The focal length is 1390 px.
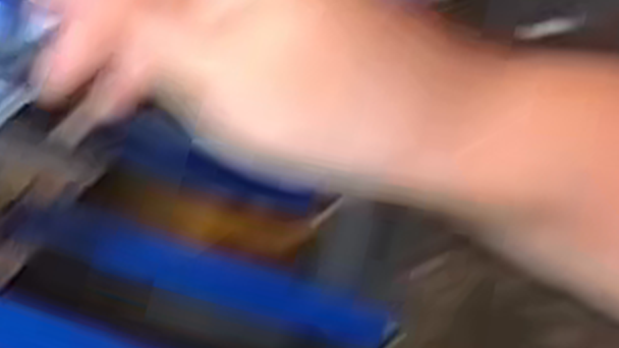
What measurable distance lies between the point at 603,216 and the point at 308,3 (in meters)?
0.099

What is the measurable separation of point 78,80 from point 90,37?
1.7cm

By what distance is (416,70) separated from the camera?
0.357 meters

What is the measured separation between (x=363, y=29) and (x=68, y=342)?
11.6cm

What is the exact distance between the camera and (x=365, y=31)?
35.3 centimetres

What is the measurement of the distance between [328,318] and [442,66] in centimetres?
8.4

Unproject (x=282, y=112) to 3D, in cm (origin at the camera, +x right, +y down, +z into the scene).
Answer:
(-0.7, -1.5, 35.0)

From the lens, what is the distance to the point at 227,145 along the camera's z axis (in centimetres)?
35.8

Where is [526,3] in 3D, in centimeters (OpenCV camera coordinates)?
(32.3, -25.7, 213.1)

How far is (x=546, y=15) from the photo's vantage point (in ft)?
7.234

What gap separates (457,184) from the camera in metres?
0.363

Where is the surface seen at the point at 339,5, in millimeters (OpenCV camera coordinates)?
(7, -42, 349)

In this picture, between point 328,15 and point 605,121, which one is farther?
point 605,121

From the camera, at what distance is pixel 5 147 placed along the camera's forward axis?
1.481 ft

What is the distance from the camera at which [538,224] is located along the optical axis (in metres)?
0.374

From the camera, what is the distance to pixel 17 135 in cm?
45.3

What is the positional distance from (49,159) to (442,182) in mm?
148

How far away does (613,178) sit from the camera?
0.378 meters
